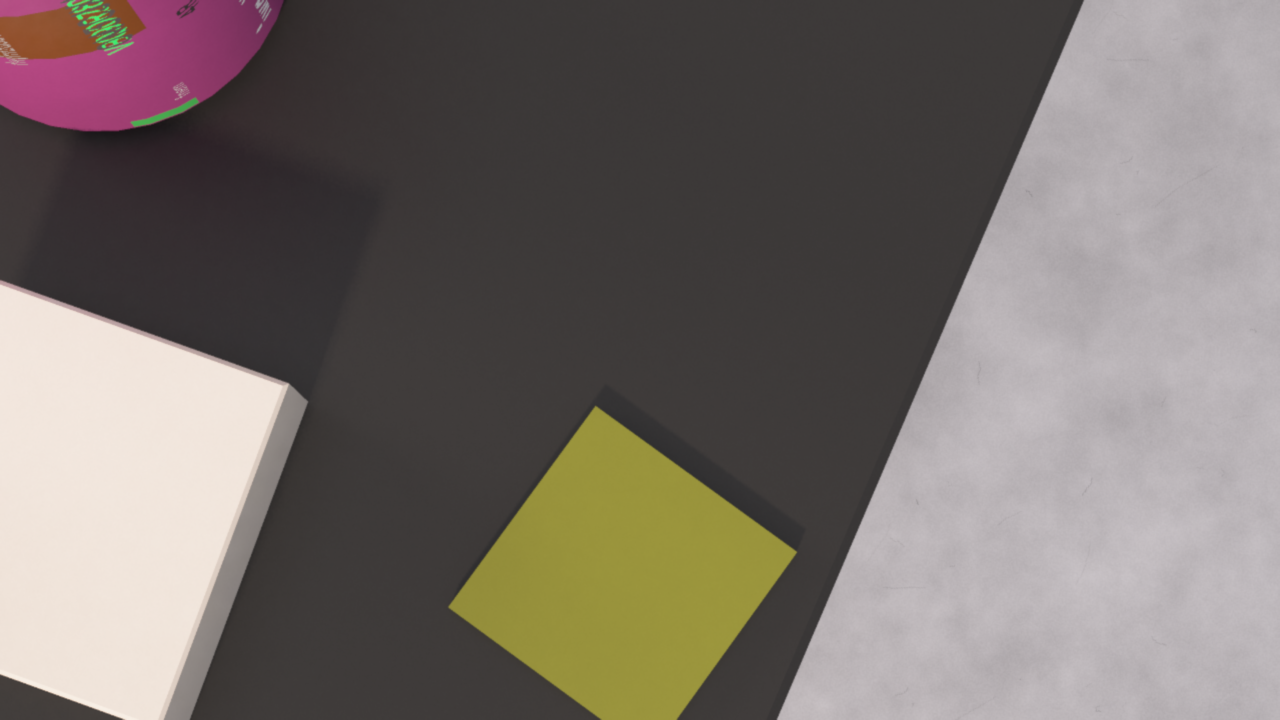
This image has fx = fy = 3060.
The spot at pixel (0,653): more than 0.2m from the lens or not? Yes or no?
Yes
Next: the spot at pixel (143,607) or the spot at pixel (1185,39), which is closer to the camera?
Of the spot at pixel (143,607) and the spot at pixel (1185,39), nearest the camera position is the spot at pixel (143,607).
Next: depth of the spot at pixel (821,651) minus depth of the spot at pixel (208,653).
The range offset of the spot at pixel (821,651) beyond the spot at pixel (208,653) is 0.911m.
